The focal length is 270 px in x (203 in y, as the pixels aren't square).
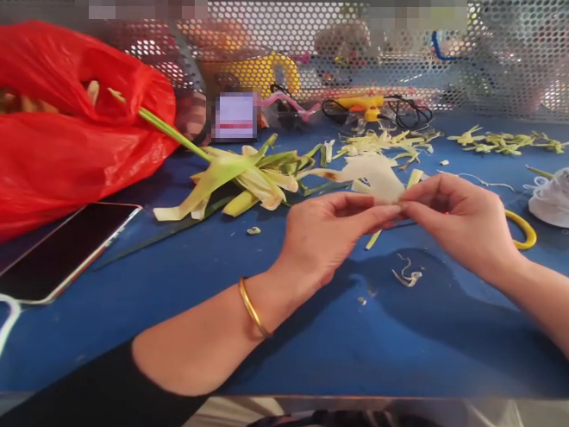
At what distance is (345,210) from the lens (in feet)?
0.852

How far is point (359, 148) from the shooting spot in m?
0.461

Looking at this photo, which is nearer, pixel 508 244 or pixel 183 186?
pixel 508 244

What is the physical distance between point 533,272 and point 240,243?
0.303 meters

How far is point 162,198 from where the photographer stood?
1.502 feet

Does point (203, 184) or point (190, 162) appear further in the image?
point (190, 162)

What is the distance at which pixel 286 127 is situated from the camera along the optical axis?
1.783 feet

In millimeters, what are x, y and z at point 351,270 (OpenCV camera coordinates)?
(74, 84, 294)

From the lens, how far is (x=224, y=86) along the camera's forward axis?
1.908 ft

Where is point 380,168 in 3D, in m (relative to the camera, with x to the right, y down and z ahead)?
(0.078, -0.049, 0.212)

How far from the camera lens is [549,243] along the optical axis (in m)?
0.264

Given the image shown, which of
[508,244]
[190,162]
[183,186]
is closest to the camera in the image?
[508,244]

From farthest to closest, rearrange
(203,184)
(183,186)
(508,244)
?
(183,186), (203,184), (508,244)

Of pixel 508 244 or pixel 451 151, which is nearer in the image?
pixel 508 244

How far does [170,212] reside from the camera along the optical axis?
0.405 meters

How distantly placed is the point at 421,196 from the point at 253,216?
229mm

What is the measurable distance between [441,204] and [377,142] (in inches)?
11.18

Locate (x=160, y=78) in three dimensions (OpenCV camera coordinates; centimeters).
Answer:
(-16.5, -25.0, 43.5)

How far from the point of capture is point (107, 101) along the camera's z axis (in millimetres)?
453

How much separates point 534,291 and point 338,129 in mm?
484

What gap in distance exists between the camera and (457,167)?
39.3 cm

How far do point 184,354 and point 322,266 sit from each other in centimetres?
11.5

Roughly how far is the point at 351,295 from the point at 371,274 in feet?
0.119
